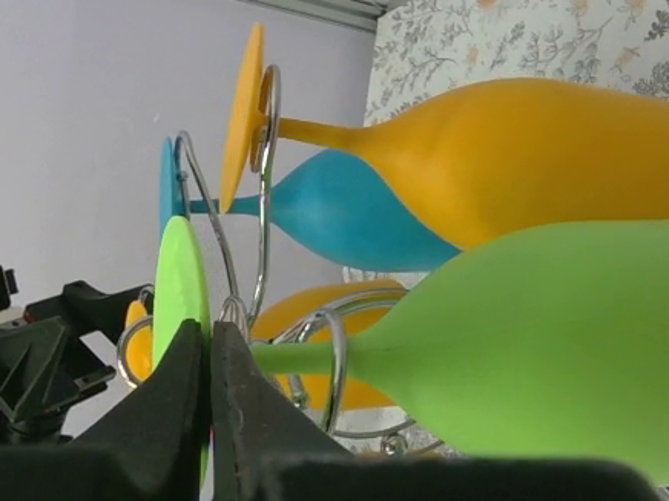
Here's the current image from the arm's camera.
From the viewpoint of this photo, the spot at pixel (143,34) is 33 inches away.
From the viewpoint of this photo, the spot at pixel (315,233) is 14 inches away.
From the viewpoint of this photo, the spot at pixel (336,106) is 37 inches away.
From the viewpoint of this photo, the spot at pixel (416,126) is 11 inches away.
